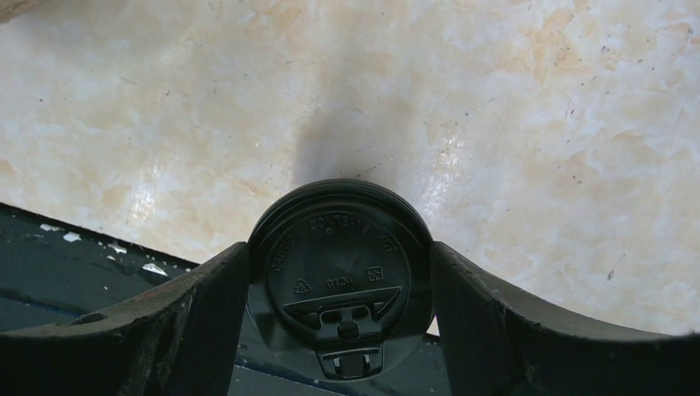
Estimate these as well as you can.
**camera to the spot at (x=432, y=355) distance pls
No need to be exact.**
27 centimeters

**I need to know: is the spot at (x=109, y=72) over 40 centimeters from the camera?**
no

**Could you work out the distance between the spot at (x=63, y=242) and the spot at (x=432, y=355)? No need to be exact.**
28 centimeters

**So how far away from us is the spot at (x=463, y=37) in this picture? No need to be exact.**
22 centimeters

**Given 60 centimeters, is the spot at (x=78, y=220) nearer the camera than that?**
yes

**Report the depth value at the spot at (x=63, y=242). No need to be exact.**
25 centimeters

